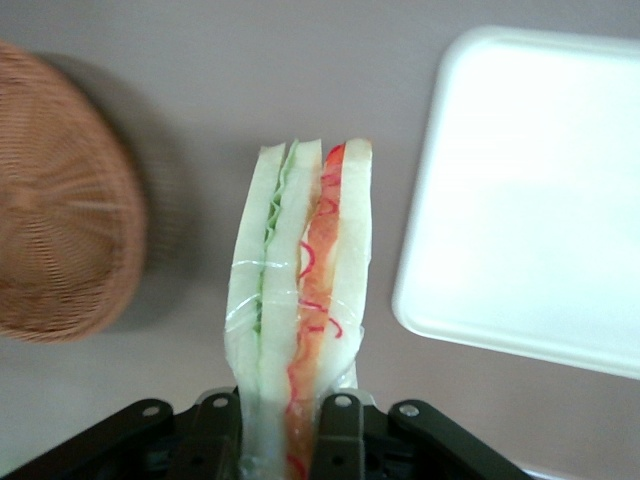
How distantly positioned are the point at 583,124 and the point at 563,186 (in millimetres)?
50

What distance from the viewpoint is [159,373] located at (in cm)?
46.9

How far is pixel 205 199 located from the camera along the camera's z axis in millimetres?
379

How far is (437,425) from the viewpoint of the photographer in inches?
4.09

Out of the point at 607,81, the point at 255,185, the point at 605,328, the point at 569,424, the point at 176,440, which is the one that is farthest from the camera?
the point at 569,424

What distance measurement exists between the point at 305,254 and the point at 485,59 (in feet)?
0.84

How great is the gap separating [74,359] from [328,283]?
1.608 feet

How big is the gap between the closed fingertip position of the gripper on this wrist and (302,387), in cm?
4.5

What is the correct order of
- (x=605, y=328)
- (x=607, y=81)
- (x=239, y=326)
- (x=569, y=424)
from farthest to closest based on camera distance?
(x=569, y=424)
(x=605, y=328)
(x=607, y=81)
(x=239, y=326)

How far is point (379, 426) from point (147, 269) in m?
0.37

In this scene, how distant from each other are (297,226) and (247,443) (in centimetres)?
7.4

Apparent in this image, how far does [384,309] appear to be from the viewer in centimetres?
38.9

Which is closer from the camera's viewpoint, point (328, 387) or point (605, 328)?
point (328, 387)

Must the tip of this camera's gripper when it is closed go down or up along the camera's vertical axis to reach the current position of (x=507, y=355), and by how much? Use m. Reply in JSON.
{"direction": "down", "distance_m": 0.057}

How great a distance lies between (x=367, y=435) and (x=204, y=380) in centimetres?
40.5

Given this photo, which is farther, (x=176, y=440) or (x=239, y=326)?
(x=239, y=326)

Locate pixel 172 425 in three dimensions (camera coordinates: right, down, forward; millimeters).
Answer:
(-44, 52, 112)

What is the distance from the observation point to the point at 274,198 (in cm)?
15.6

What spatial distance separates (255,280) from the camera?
137mm

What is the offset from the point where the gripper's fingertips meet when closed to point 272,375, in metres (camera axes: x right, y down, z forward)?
(-0.004, -0.012, -0.042)

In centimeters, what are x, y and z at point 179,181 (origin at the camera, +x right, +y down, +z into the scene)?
(-13.9, -6.2, 37.7)

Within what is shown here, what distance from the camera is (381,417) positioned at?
0.12 m

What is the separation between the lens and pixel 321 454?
8.7 cm

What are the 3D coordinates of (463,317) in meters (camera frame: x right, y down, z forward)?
(0.136, 0.070, 0.375)

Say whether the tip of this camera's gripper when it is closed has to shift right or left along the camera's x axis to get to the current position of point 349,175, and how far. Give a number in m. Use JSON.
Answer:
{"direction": "right", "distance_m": 0.023}

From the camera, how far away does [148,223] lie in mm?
398

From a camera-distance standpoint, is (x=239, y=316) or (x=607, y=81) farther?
(x=607, y=81)
